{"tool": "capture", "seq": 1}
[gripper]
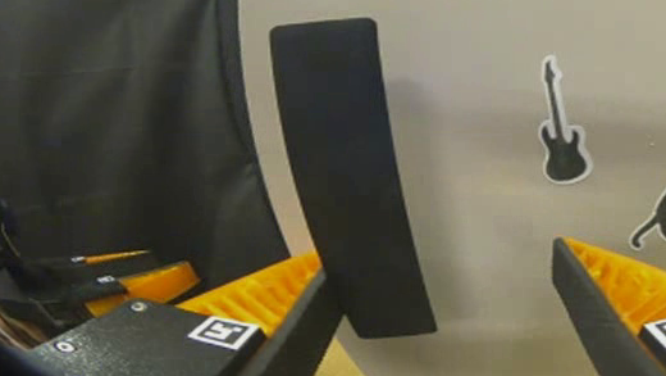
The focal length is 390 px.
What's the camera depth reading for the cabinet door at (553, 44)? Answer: 12.3cm
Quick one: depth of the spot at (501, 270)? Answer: 16.1cm
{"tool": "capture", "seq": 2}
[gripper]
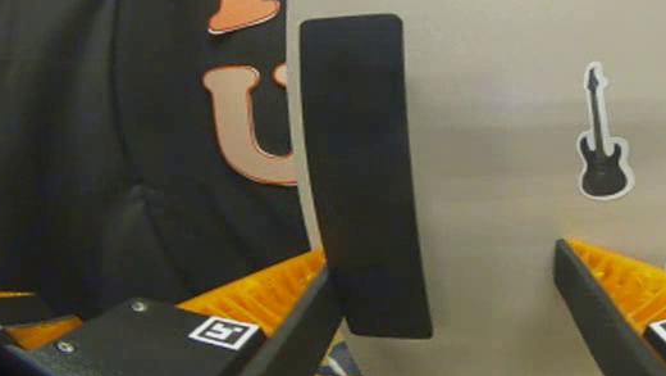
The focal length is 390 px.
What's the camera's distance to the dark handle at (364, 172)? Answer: 12.3cm
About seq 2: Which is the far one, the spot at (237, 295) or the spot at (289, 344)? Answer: the spot at (237, 295)
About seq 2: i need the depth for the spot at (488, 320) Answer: 16.7cm
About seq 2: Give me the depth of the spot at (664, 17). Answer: 10.0cm
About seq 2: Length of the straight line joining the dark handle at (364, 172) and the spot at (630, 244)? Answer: 12.4cm
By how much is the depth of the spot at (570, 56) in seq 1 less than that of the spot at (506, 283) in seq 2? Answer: 3.7cm
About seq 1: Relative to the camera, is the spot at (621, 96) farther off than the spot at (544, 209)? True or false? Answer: false
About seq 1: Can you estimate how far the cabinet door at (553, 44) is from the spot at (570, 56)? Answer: 0.9cm
